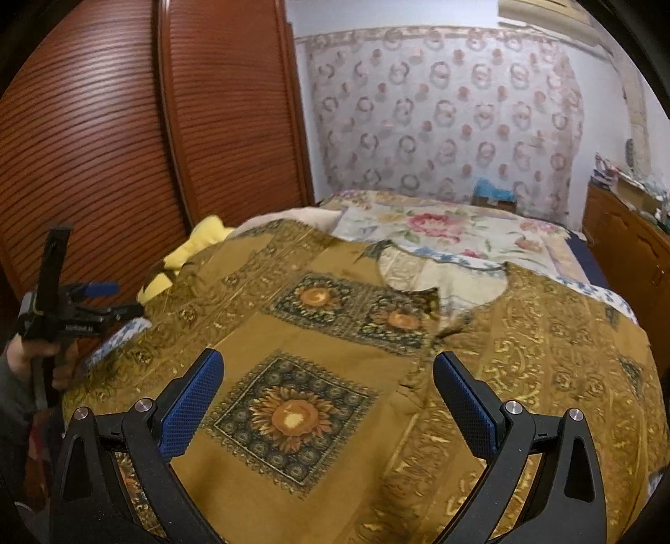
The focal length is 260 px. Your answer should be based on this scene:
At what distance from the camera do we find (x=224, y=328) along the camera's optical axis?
0.258 metres

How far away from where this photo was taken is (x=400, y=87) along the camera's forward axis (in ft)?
4.940

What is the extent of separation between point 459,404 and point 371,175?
85.33 inches

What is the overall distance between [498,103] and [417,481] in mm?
2118

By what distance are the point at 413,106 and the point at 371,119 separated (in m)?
0.354

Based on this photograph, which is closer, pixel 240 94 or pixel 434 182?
pixel 240 94

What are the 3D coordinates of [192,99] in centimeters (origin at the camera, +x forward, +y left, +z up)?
(63.7, 45.5, 60.3)

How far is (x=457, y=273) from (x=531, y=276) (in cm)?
11.1

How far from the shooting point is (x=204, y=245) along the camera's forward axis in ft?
1.982

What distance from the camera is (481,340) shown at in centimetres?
20.2

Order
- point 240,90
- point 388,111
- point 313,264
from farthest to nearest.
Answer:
point 388,111
point 240,90
point 313,264

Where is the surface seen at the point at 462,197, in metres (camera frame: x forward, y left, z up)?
(1.758, -1.055, 0.622)

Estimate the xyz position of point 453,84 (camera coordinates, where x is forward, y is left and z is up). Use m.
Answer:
(1.319, -0.915, 1.392)

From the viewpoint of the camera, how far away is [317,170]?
87.00 inches

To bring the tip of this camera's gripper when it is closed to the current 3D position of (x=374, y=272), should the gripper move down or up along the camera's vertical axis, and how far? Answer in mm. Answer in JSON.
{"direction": "up", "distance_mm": 42}

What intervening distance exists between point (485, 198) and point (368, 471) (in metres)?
1.889

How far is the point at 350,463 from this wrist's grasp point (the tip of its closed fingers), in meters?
0.085

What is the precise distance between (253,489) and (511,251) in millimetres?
1078

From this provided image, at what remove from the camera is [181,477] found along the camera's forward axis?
122mm

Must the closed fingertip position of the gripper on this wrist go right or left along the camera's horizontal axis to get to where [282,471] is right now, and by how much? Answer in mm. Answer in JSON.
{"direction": "left", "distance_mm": 31}

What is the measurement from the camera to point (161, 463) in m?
0.040

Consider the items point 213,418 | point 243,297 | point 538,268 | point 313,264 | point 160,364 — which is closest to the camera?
point 213,418

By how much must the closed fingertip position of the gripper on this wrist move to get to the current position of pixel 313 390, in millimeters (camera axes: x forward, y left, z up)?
(60, 11, -52)

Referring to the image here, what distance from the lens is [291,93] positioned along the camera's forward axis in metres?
1.047

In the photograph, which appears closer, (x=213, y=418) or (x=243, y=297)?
(x=213, y=418)

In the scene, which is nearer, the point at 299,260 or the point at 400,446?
the point at 400,446

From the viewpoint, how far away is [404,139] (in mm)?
1736
